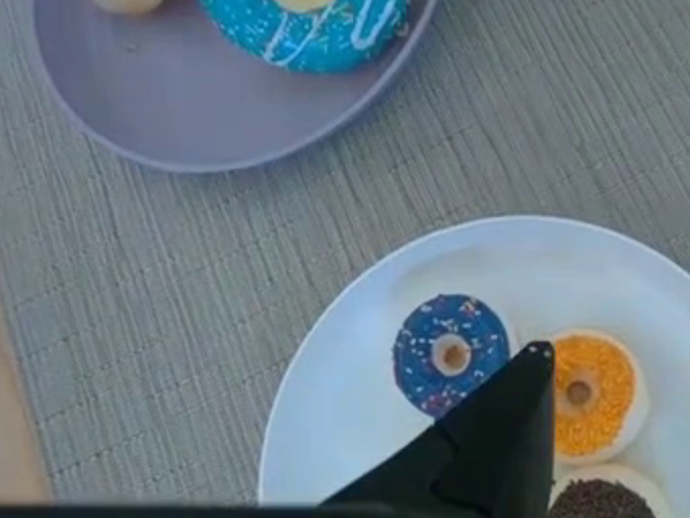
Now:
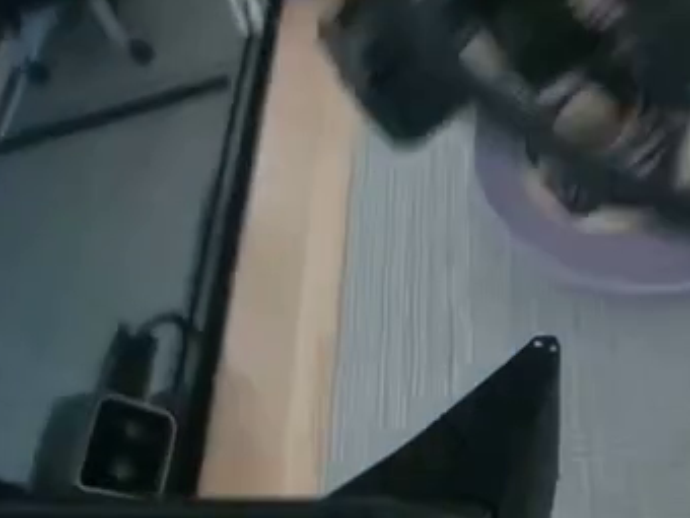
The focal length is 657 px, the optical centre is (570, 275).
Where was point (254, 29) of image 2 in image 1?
out of view
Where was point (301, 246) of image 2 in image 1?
out of view
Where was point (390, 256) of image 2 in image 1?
[14, 121]
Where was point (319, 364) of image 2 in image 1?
out of view
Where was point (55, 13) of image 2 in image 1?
out of view
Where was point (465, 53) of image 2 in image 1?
moved
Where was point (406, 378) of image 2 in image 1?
[71, 238]
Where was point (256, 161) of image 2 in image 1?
out of view
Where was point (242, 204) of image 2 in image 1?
out of view
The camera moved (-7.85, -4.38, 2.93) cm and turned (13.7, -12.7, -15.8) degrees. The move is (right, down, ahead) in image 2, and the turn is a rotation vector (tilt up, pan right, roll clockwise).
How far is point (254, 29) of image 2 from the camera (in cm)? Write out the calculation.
In image 1: out of view, so can't triangulate
Depth by eye: about 49.0 cm
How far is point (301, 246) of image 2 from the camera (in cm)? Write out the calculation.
In image 1: out of view, so can't triangulate
Depth by eye: about 37.6 cm
